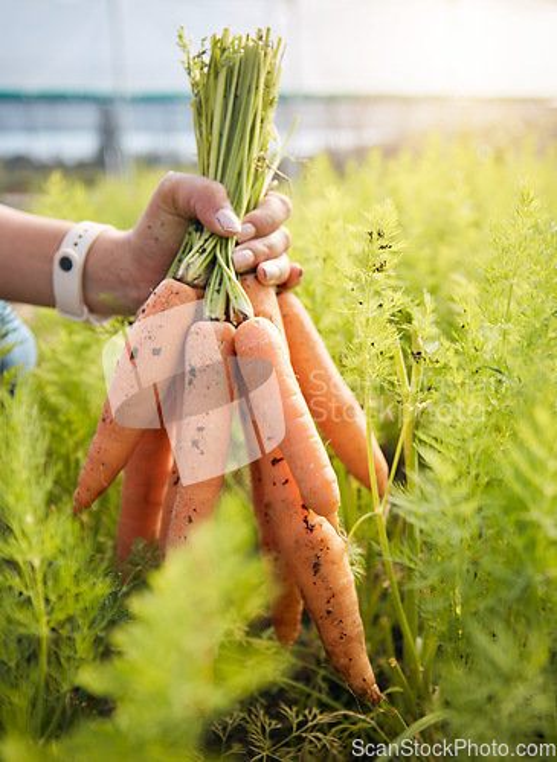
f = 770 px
distance from camera to the white watch (inches)? It's about 19.3 inches away.
Give me the range from the camera to the orange carrot @ (319, 578). (in inches) Approximately 15.6 inches.
Say the depth of the bunch of carrots. (in inches) 15.6 inches.
Give the depth of pixel (235, 110) relative to the camera. (in inches) Roughly 16.8 inches from the viewpoint.
